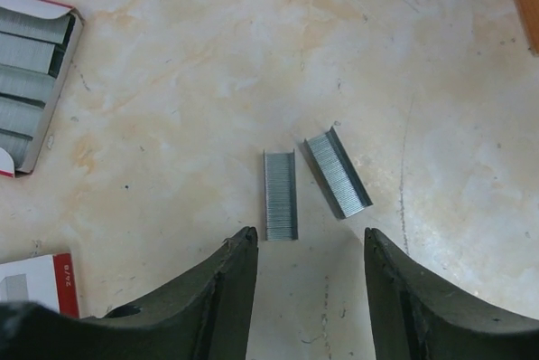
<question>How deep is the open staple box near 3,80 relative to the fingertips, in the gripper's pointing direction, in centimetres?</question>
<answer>4.9</answer>
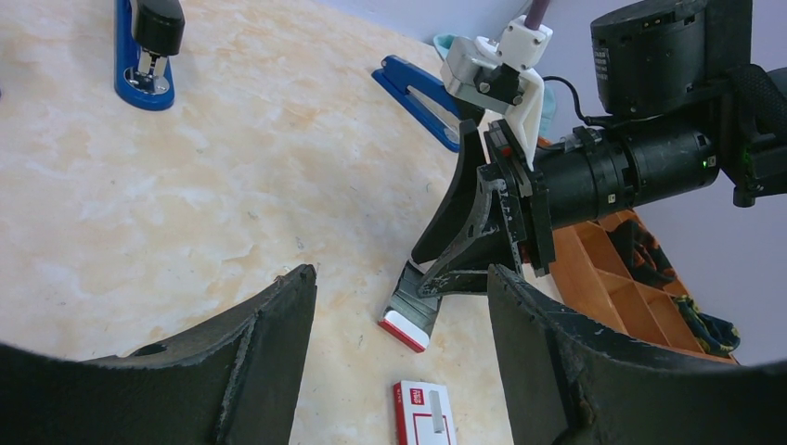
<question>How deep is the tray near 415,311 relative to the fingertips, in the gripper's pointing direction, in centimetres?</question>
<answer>6.3</answer>
